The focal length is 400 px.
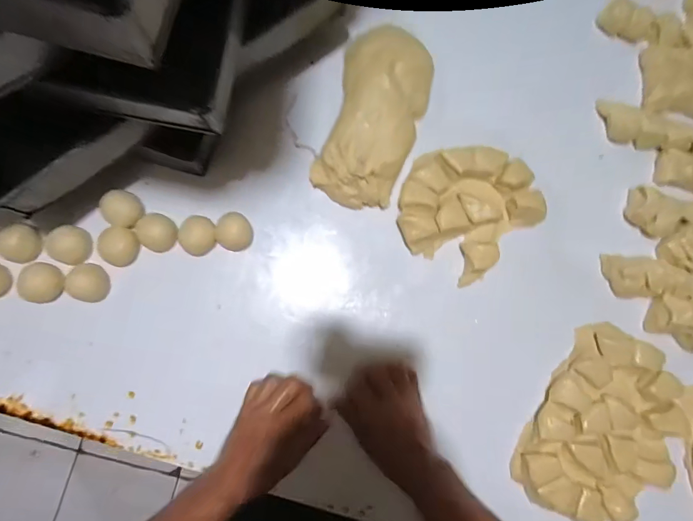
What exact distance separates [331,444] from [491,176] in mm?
406

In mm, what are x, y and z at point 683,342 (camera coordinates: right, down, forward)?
(443, 108, 522)

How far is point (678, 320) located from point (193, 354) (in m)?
0.62

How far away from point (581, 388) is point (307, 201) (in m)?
0.42

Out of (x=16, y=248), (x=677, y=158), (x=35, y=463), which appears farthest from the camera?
(x=35, y=463)

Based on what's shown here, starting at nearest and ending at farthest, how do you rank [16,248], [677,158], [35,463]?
[16,248] < [677,158] < [35,463]

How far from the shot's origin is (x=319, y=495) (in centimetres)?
49.0

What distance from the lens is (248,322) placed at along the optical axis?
51.3 cm

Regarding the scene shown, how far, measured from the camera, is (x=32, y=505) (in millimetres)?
1168

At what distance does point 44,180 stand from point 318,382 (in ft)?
1.21

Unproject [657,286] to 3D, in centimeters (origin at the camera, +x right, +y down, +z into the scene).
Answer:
(40.8, 3.4, 52.3)

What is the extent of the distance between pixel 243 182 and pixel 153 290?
0.18 m

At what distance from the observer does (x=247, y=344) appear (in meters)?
0.51

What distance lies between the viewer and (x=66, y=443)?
1.21 meters

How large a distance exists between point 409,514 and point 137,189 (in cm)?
52.6

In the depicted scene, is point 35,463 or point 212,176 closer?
point 212,176

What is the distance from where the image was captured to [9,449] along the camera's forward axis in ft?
3.90

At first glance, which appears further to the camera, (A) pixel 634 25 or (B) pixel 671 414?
(A) pixel 634 25

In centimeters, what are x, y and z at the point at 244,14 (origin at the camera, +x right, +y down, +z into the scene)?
(-10.3, -24.9, 40.2)

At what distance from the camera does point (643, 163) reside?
0.54 metres

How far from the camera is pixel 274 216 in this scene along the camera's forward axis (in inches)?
20.85

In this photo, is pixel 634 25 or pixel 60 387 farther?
pixel 634 25

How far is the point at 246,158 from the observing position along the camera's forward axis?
1.733 ft
